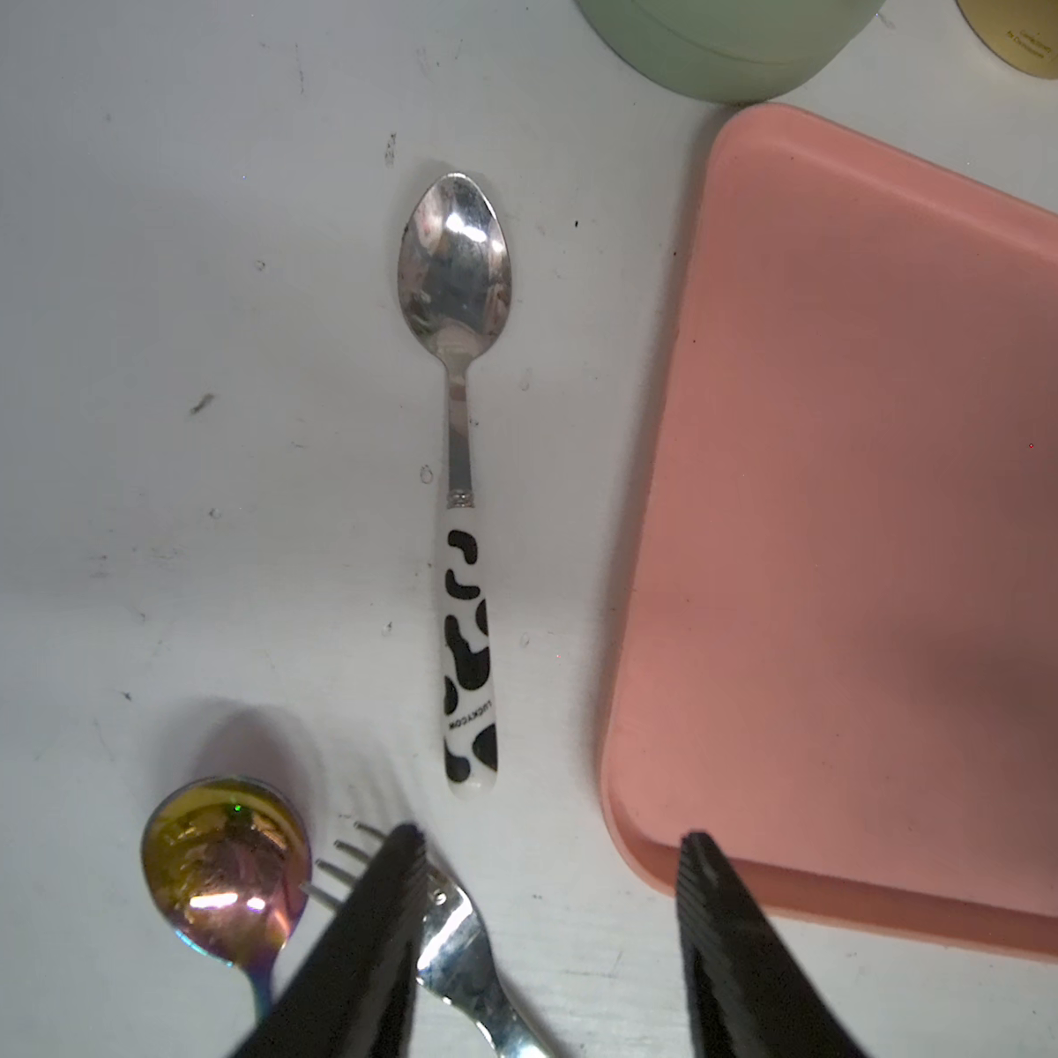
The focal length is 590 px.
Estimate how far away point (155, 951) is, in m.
0.162
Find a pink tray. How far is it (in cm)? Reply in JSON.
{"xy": [1017, 674], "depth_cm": 22.9}
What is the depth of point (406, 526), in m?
0.191
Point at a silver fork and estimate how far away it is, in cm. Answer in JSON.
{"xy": [453, 964], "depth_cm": 17.5}
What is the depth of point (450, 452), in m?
0.196
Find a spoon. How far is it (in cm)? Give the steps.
Position in the image: (453, 258)
Edges: (454, 173), (454, 789)
Size in the image = 789 − 173 = 616 px
True size ≈ 18.8 cm
Depth = focal length × true size ÷ size in the image = 590 × 18.8 ÷ 616 = 18.0 cm
